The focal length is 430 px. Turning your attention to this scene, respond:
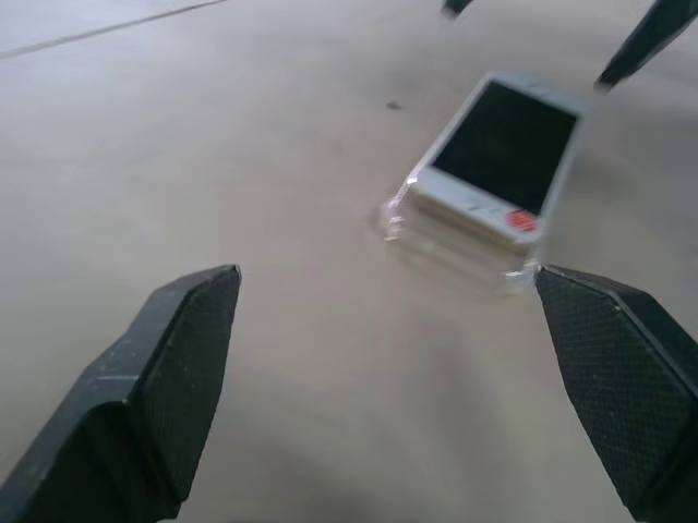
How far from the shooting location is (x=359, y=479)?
0.100 m

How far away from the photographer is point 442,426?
0.373 feet

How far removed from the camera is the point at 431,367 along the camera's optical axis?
0.126m

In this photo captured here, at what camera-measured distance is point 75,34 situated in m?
0.227

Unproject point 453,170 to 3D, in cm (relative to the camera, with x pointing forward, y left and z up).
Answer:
(18.0, -4.4, 3.9)

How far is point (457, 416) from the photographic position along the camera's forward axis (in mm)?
116

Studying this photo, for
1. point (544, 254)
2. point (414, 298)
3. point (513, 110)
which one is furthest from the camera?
point (513, 110)

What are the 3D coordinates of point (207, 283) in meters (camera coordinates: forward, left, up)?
(0.080, 0.026, -0.004)

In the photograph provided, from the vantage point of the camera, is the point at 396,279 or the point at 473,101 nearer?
the point at 396,279

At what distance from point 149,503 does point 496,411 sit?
0.288 feet

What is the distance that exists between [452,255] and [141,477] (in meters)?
0.129

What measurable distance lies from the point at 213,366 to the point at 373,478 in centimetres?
4.9

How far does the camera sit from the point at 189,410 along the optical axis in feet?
0.229

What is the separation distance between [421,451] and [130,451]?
0.073 metres

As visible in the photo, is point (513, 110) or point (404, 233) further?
point (513, 110)

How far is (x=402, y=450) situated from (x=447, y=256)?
0.078m

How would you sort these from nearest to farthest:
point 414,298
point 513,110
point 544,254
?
1. point 414,298
2. point 544,254
3. point 513,110

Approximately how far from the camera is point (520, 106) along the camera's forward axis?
8.57 inches

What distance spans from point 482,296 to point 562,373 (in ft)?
0.210

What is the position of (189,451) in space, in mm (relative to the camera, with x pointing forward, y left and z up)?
(70, 26, -31)

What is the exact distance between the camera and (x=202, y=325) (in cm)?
7.6

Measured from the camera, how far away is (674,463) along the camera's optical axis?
5.9 cm
